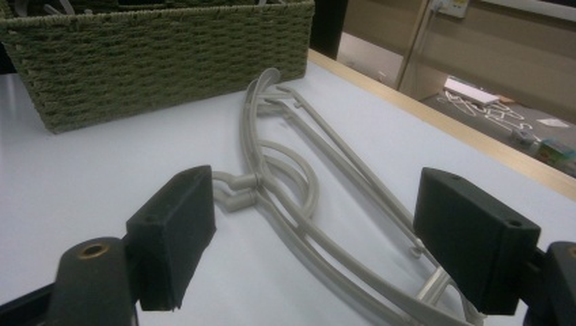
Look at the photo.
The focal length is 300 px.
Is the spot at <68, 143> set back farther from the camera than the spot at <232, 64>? no
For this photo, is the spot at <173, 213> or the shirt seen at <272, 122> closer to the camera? shirt not visible
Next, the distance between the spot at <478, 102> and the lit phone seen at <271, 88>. lit phone not visible
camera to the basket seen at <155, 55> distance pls ~35.4 centimeters
